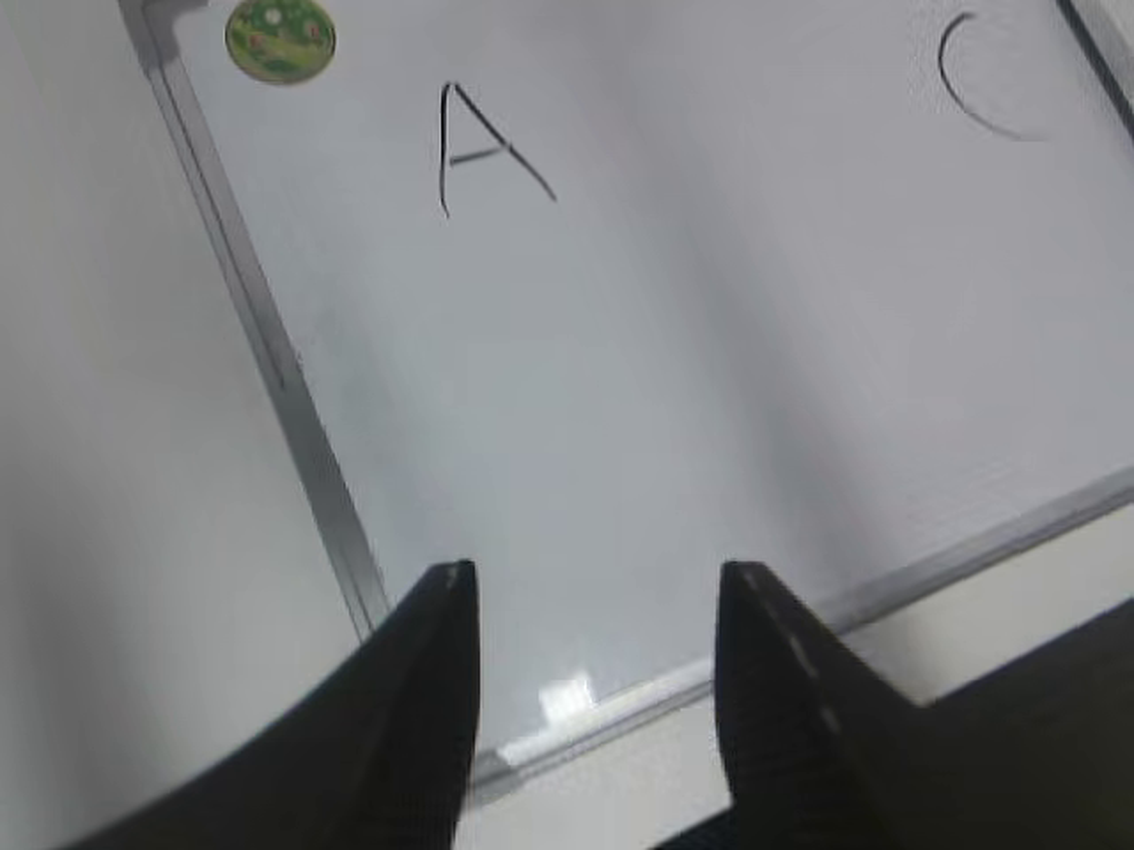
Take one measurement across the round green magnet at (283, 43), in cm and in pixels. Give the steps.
True span ≈ 5.6 cm
Opposite edges: (225, 43), (335, 43)
Span in the image = 335 − 225 = 110 px
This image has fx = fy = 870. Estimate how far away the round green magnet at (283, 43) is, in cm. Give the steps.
Depth = focal length × true span ÷ span in the image = 870 × 5.6 ÷ 110 = 44.3 cm
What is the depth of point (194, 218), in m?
0.440
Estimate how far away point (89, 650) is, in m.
0.393
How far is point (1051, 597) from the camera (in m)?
0.481
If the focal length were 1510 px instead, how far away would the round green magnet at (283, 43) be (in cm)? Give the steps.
Depth = focal length × true span ÷ span in the image = 1510 × 5.6 ÷ 110 = 76.9 cm
